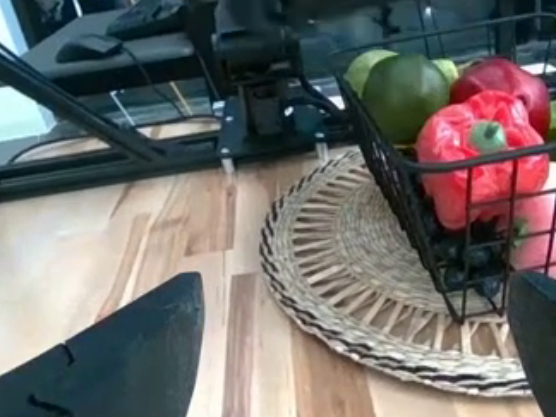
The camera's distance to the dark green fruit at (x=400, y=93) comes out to 38.1 centimetres.
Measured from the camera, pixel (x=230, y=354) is 37.2 centimetres away.
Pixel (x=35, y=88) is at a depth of 60.1 centimetres.
